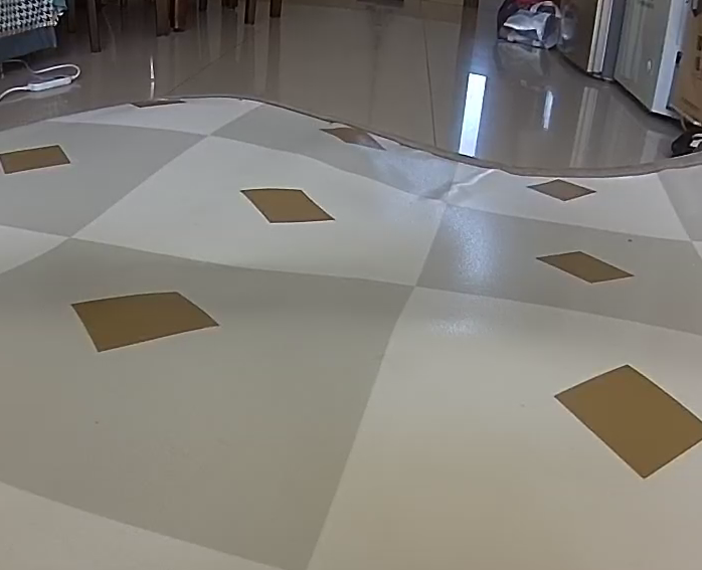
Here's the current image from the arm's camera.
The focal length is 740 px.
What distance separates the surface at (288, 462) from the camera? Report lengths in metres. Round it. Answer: 0.20 metres
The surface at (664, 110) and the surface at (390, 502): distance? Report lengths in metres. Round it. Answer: 2.23 metres
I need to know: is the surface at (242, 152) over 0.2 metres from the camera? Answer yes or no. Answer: yes
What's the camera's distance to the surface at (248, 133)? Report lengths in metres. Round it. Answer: 0.55 metres
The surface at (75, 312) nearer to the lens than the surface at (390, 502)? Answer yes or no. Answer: no
